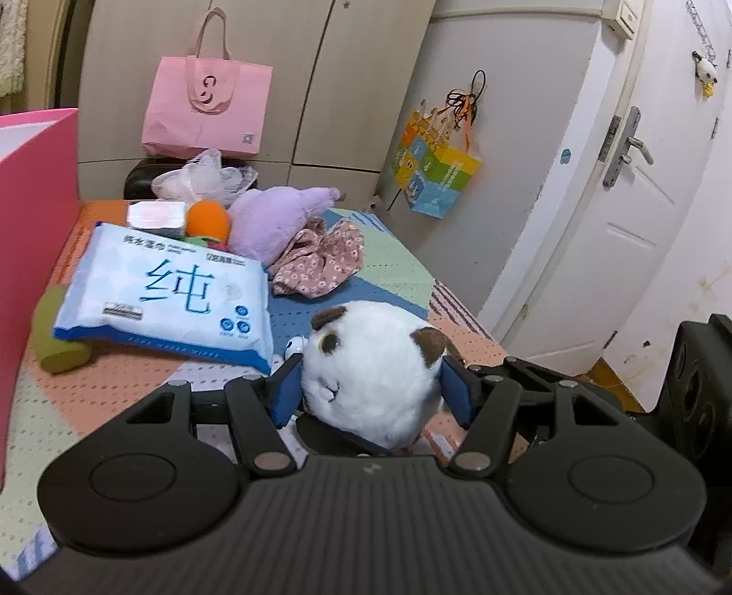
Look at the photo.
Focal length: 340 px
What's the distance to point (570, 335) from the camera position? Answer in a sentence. The z-distance from the camera to point (570, 335) is 106.4 centimeters.
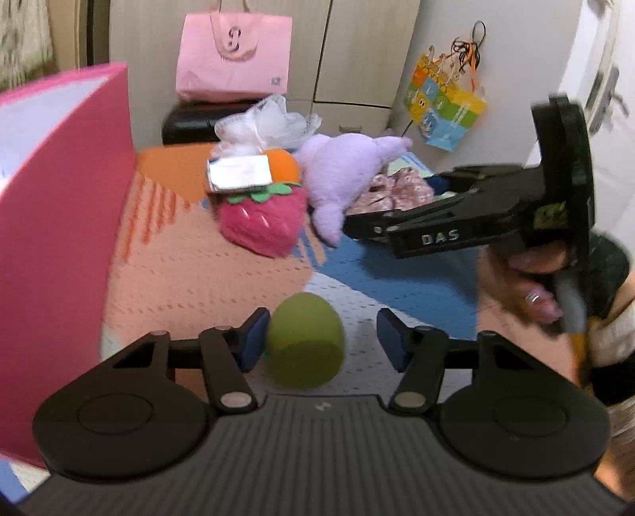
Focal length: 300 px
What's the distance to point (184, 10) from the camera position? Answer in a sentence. The z-distance from the camera to point (184, 10) is 59.6 centimeters.
